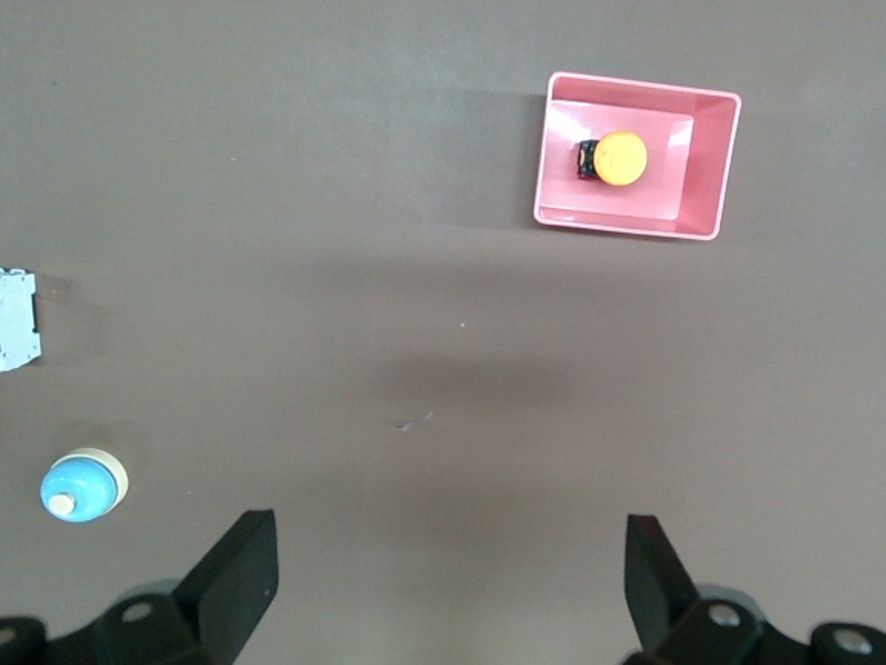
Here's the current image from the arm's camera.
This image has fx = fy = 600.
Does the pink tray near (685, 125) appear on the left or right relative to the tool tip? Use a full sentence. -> In this image, the pink tray near (685, 125) sits on the gripper's right.
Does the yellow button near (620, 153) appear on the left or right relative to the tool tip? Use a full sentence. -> In this image, the yellow button near (620, 153) sits on the gripper's right.
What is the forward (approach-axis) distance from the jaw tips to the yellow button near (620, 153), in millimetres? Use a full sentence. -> Measured along the approach axis, the fingertips are short of the yellow button near (620, 153) by 282 millimetres.
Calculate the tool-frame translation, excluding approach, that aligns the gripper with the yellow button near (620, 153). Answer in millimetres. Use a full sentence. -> The in-plane displacement from the gripper axis to the yellow button near (620, 153) amounts to 103 millimetres right and 143 millimetres up.
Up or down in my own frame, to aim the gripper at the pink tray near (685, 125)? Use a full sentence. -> In the gripper's own frame, pointing straight at the pink tray near (685, 125) requires the gripper to move up.
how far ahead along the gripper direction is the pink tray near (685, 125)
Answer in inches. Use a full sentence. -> The fingertips would come level with the pink tray near (685, 125) after a forward move of 14.3 inches.
